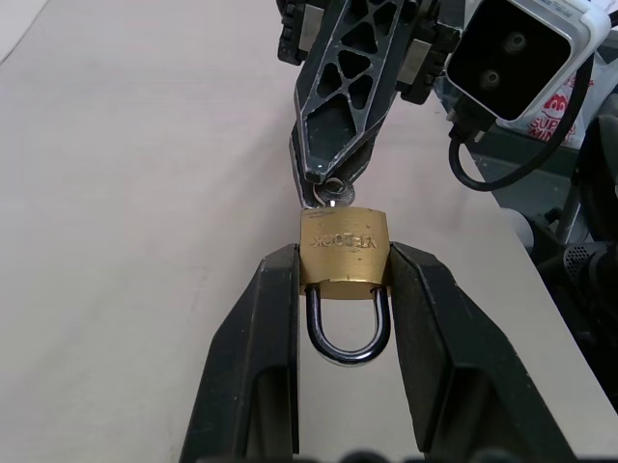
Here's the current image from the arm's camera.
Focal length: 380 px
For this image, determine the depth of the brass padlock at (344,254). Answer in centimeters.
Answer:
~9.4 cm.
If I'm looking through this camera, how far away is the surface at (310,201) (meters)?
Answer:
~0.105 m.
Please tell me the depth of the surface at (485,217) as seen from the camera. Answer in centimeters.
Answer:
~26.6 cm.
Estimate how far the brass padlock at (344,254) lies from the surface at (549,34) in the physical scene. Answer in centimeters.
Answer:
~11.3 cm.
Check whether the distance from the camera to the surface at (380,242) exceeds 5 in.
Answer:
No.
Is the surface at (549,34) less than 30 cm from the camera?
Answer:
Yes.
